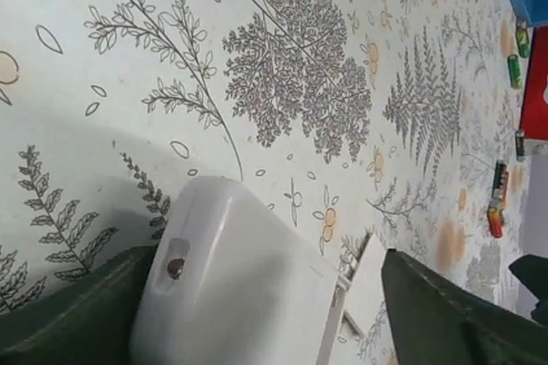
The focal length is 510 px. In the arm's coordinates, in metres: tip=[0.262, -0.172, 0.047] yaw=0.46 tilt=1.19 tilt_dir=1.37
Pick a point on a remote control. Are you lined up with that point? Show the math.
Remote control: at (245, 306)
Spot straight below the gripper: (267, 262)
Error right in the picture ≈ -0.011 m
Error up in the picture ≈ -0.010 m
Picture right, in the arm's axes = (cos(yaw), sin(yaw)) = (cos(0.46), sin(0.46)) = (0.896, 0.444)
Picture up, in the arm's axes = (-sin(yaw), cos(yaw)) = (-0.444, 0.896)
Move = error right · picture right + error up · picture up = -0.011 · (0.896, 0.444) + (-0.010) · (-0.444, 0.896) = (-0.005, -0.014) m
New position = tip + move = (0.262, -0.172) + (-0.005, -0.014) = (0.257, -0.186) m
Distance to move = √((-0.005)² + (-0.014)²) = 0.015 m
Lined up (within 0.02 m)? 0.015 < 0.02, so yes
